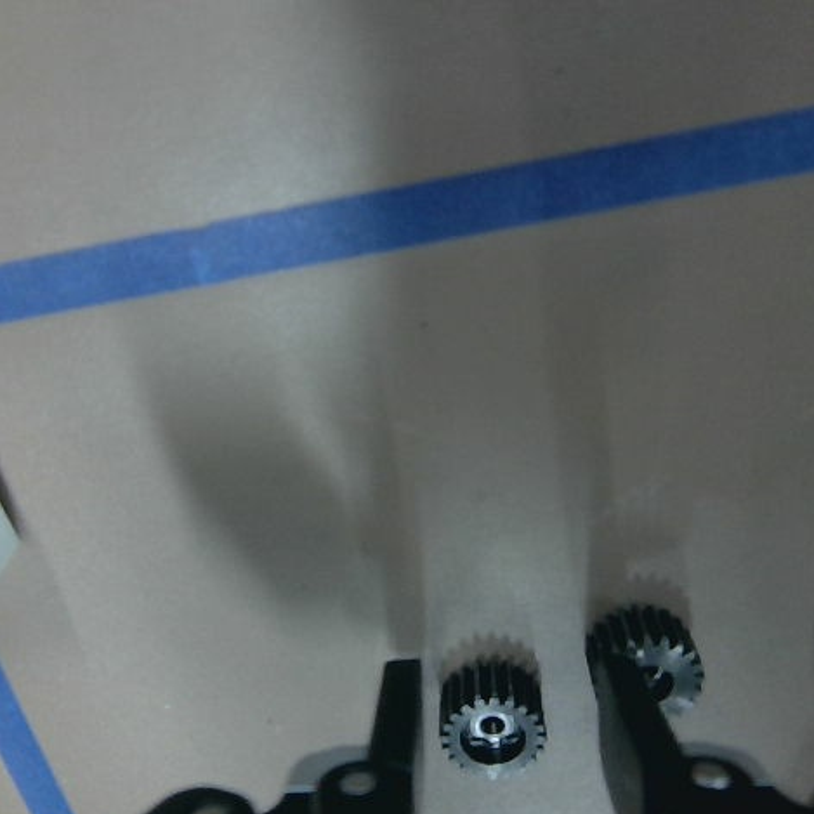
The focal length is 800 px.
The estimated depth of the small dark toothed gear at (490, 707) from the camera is 6.2 inches.
